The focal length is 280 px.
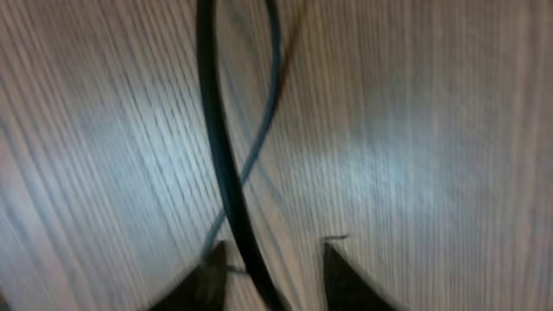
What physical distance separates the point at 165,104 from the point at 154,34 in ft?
0.127

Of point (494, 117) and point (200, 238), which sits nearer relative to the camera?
point (494, 117)

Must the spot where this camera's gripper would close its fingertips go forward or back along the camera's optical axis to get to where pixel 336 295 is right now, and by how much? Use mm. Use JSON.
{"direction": "back", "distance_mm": 27}

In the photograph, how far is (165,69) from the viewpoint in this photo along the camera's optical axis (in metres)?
0.159

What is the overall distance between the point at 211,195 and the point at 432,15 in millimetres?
158

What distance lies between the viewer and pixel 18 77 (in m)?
0.173

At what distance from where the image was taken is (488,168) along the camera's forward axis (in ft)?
0.505

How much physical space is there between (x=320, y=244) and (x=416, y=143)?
8.6 cm

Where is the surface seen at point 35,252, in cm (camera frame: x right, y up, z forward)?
(-19.3, -7.7, 22.2)

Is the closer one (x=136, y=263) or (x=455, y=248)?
(x=455, y=248)

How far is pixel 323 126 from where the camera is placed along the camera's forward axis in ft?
0.519

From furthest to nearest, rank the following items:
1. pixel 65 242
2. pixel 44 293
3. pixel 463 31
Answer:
pixel 44 293 → pixel 65 242 → pixel 463 31

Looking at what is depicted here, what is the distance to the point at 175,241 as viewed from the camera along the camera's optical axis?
20.0 cm

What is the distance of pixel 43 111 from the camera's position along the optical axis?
0.588ft

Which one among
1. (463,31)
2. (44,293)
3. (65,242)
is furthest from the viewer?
(44,293)

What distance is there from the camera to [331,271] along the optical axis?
7.4 centimetres

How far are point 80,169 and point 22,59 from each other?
0.074 meters

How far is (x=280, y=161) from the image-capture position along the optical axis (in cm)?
16.9

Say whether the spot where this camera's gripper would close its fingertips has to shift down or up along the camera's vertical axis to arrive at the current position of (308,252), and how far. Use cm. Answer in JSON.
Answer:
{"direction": "down", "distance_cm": 3.1}

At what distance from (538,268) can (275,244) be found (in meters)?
0.163

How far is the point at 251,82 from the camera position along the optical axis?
15.5cm

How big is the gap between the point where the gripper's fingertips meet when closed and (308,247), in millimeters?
98

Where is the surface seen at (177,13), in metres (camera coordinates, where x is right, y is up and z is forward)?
(-0.053, 0.076, 0.148)

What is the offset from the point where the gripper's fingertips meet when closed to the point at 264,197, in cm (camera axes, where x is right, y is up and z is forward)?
(-0.7, 0.8, 8.3)

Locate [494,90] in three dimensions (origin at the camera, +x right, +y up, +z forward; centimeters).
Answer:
(11.0, 3.3, 14.1)

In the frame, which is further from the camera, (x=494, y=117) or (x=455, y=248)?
(x=455, y=248)

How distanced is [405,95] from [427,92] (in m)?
0.011
